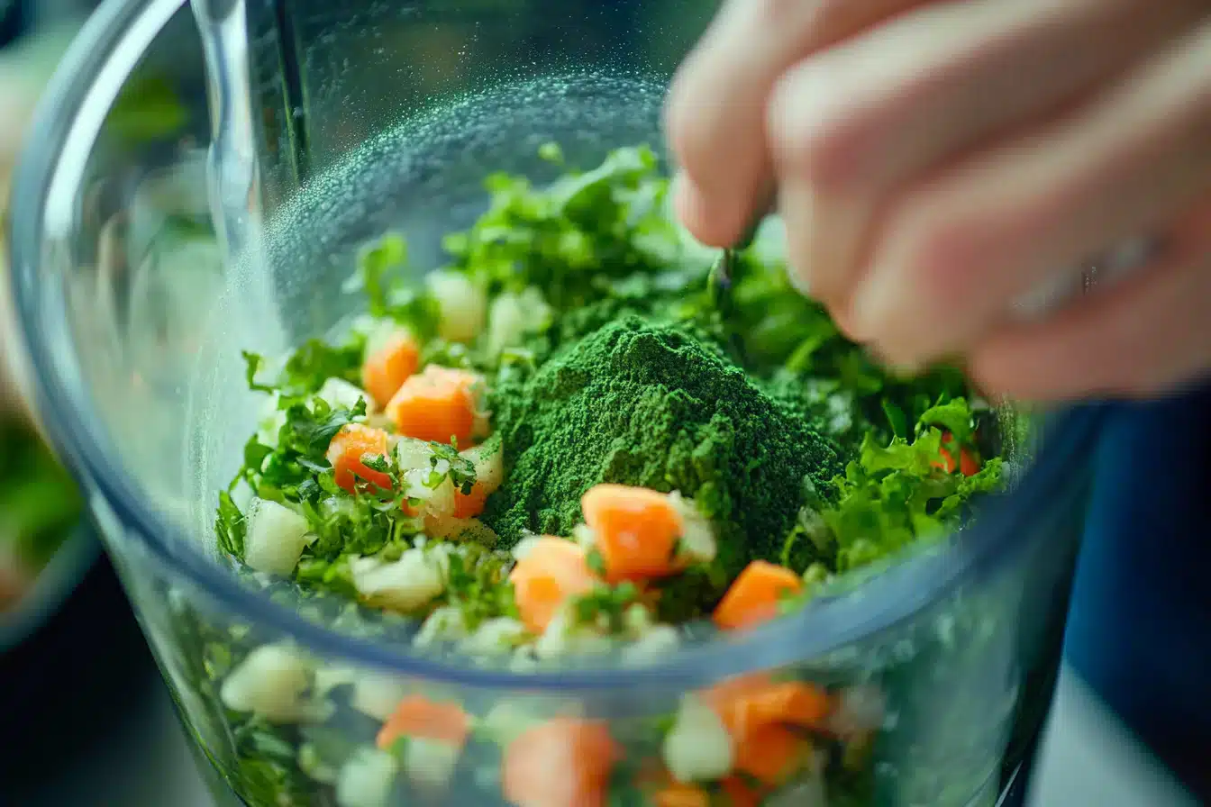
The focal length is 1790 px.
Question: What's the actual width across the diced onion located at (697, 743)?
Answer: 0.012 metres

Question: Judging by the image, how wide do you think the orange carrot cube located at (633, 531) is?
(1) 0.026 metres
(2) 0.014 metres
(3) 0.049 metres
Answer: (2)

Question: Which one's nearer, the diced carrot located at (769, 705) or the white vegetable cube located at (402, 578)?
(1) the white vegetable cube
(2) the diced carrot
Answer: (2)

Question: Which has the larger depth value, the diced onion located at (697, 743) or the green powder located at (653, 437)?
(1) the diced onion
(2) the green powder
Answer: (2)

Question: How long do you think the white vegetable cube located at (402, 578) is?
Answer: 0.015 metres

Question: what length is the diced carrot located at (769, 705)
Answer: 0.017 metres

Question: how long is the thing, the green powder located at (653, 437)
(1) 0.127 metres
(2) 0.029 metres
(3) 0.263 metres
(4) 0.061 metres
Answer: (4)

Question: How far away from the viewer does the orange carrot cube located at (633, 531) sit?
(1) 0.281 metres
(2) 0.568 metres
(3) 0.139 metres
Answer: (1)

